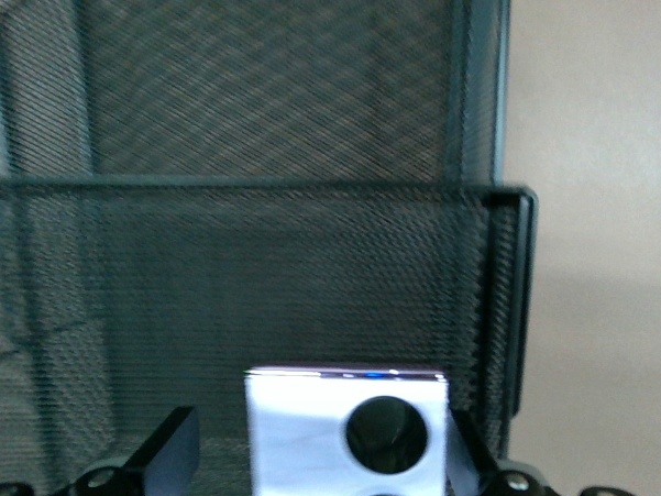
Relative to the jaws, the side-to-side position of the lilac-white phone @ (346,445) is 0.3 inches right.
